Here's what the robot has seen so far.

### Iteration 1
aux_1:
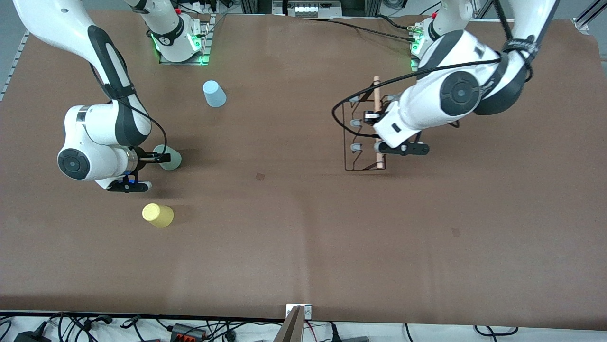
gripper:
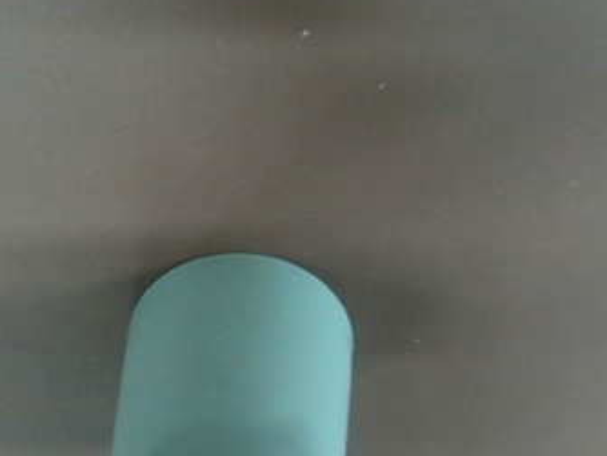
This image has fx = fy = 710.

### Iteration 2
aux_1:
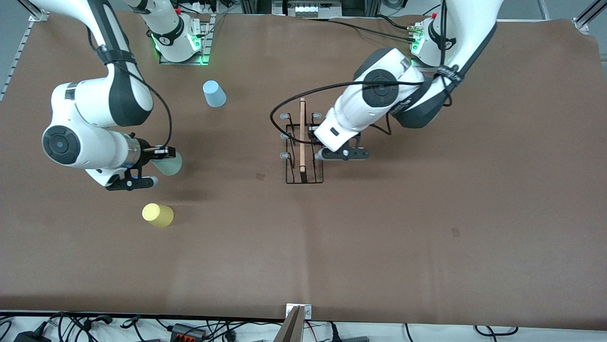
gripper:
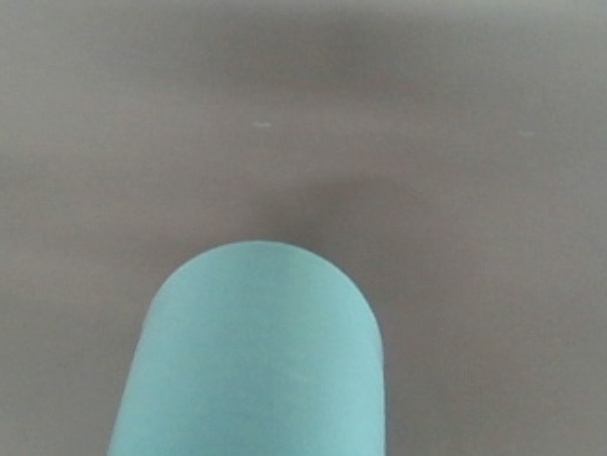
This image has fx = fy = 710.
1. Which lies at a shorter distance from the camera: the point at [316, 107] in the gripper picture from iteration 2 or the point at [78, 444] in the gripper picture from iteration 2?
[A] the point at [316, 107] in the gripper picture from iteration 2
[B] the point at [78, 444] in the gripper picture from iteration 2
[A]
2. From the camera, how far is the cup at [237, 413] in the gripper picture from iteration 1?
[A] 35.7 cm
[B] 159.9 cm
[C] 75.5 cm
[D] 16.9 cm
[D]
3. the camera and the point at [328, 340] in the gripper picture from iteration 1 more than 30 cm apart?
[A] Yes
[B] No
[B]
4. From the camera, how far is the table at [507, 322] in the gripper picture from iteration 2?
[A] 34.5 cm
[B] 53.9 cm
[A]
